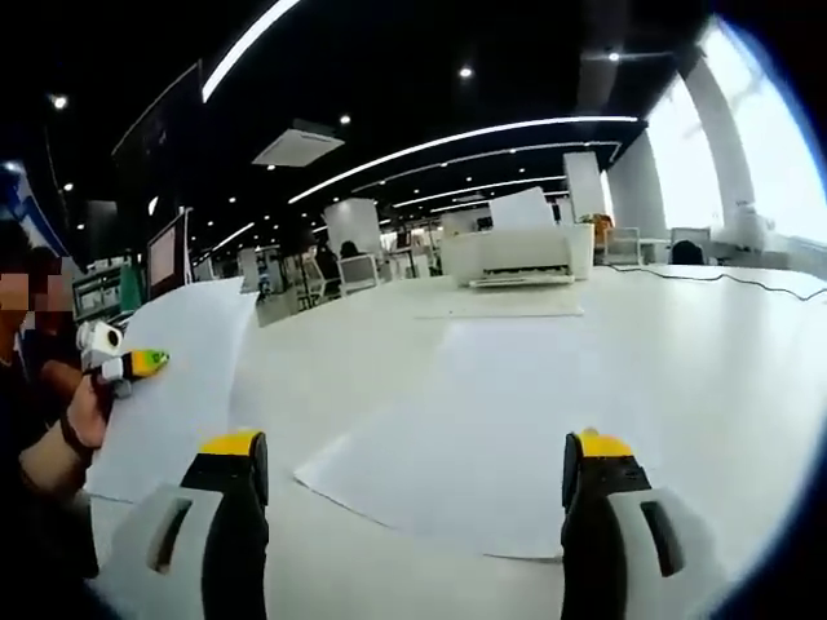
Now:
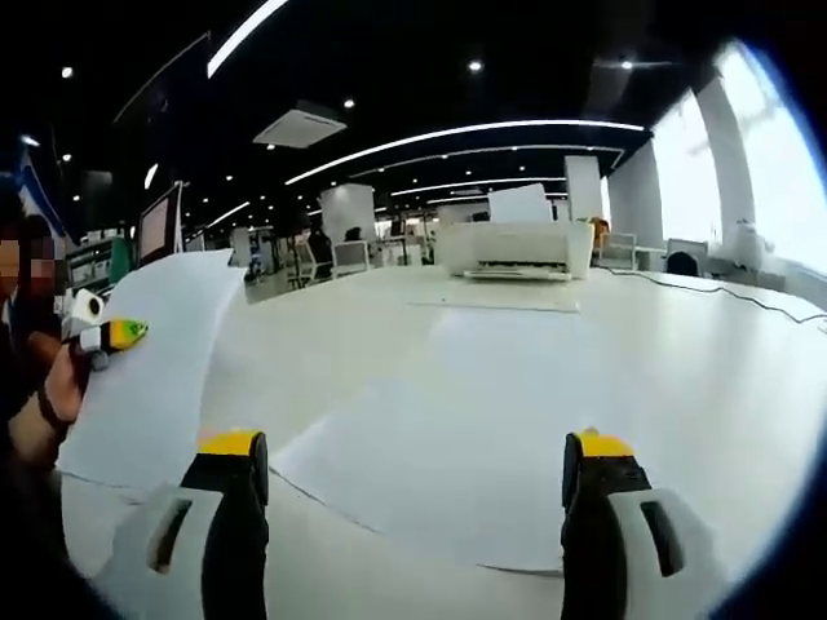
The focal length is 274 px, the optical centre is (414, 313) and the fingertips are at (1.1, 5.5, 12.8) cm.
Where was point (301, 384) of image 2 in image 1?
[318, 403]
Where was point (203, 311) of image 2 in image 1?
[221, 338]
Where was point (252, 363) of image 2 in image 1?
[268, 386]
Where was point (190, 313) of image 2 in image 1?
[209, 340]
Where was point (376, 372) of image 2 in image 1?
[388, 388]
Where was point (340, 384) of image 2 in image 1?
[355, 401]
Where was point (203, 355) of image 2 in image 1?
[225, 380]
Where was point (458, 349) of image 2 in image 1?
[465, 360]
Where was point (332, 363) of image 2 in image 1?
[346, 382]
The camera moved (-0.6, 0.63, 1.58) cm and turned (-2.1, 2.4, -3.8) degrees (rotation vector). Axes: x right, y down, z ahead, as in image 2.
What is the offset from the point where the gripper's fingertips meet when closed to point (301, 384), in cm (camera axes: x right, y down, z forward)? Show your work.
Same point in image 1: (318, 403)
Lens distortion: small
Without the rotation = (318, 403) rotated by (2.1, -2.4, 3.8) degrees = (301, 386)
Shift in y = 386 - 384 = 2 px, too small to triangulate
Estimated depth ≈ 23.1 cm
Right of the camera ≈ -10.4 cm
Down from the camera ≈ 6.5 cm
From the fingertips = (right, down, depth) - fingertips = (-10.4, 6.5, 23.1) - (1.1, 5.5, 12.8) = (-11.5, 1.0, 10.3) cm
Would the fingertips close on that exact spot? no
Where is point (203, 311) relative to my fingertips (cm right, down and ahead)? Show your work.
Same point in image 1: (221, 338)
Lens distortion: too large to triangulate
Estimated depth ≈ 20.2 cm
Right of the camera ≈ -20.0 cm
Down from the camera ≈ -0.2 cm
From the fingertips = (right, down, depth) - fingertips = (-20.0, -0.2, 20.2) - (1.1, 5.5, 12.8) = (-21.1, -5.7, 7.4) cm
Would the fingertips close on that exact spot? no
